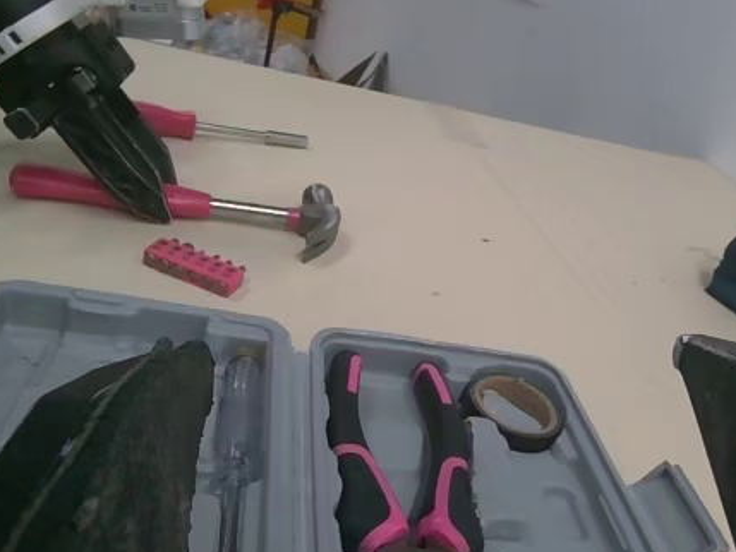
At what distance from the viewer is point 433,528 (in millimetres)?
213

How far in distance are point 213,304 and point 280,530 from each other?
0.477 feet

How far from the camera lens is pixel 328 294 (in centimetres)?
35.4

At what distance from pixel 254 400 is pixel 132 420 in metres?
0.19

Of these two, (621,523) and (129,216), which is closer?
(621,523)

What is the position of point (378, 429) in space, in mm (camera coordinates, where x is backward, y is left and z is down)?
(-261, -4, 60)

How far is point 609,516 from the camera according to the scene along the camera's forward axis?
244mm

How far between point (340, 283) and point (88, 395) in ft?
0.96

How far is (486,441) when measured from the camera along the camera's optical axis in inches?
10.36

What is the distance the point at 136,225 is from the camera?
36.5 centimetres

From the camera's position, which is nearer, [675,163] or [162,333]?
[162,333]

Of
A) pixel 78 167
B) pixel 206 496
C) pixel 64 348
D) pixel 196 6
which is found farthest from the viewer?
pixel 78 167

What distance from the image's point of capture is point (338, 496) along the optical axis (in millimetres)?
222

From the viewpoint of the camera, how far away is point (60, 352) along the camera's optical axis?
25.8cm

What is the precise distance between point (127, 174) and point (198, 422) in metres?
0.29

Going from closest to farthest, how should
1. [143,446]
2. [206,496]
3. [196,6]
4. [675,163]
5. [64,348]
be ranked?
[143,446]
[206,496]
[64,348]
[196,6]
[675,163]

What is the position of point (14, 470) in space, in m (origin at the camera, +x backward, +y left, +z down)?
(-0.062, 0.032, 0.018)

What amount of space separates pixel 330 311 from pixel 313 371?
76 millimetres

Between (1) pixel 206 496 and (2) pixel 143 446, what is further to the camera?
(1) pixel 206 496

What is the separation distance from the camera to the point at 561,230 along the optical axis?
0.53m

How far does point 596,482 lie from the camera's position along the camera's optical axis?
0.846 ft

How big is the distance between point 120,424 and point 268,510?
14.7cm

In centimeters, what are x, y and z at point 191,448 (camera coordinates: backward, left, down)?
(-9.1, 2.4, 2.3)
